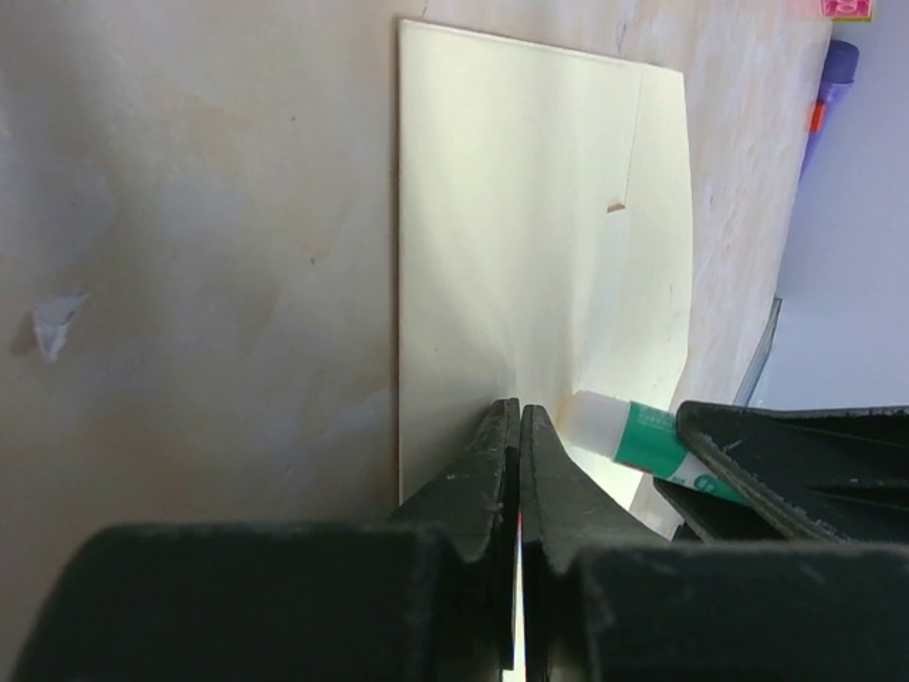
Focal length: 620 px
Which of the glue stick and the small white scrap has the smaller distance to the fingertips? My pick is the glue stick.
